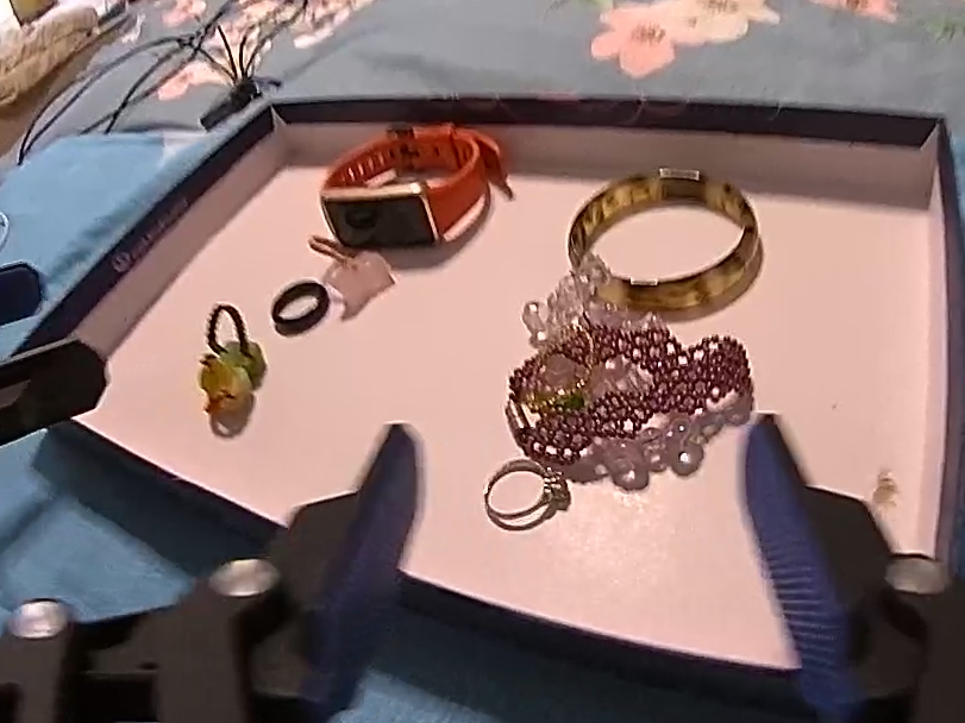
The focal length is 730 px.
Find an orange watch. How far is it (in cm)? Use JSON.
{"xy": [371, 205], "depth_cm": 25.6}
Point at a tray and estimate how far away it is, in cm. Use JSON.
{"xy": [854, 324], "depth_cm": 20.1}
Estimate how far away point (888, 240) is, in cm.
22.5
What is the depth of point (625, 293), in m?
0.22
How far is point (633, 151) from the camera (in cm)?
27.0
